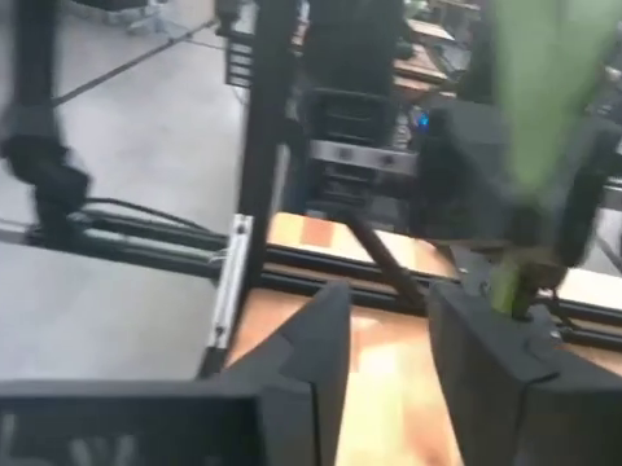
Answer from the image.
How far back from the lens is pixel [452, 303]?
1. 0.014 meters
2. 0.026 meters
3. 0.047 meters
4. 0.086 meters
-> 4. 0.086 meters
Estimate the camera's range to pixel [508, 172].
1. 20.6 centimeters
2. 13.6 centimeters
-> 2. 13.6 centimeters
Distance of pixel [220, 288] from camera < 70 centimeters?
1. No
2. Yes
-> 2. Yes
